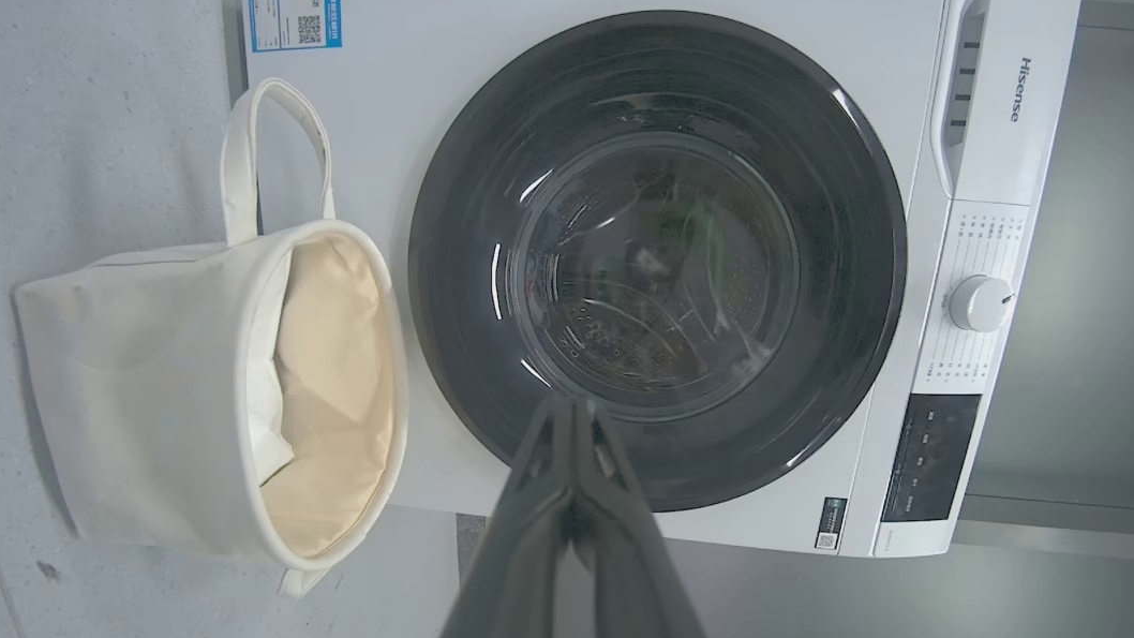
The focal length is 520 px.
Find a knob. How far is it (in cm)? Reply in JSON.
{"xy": [982, 297], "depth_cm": 51.6}
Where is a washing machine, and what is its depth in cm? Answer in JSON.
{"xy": [687, 181], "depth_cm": 53.9}
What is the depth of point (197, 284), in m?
0.36
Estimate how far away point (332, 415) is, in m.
0.59
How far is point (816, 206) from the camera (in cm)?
50.2
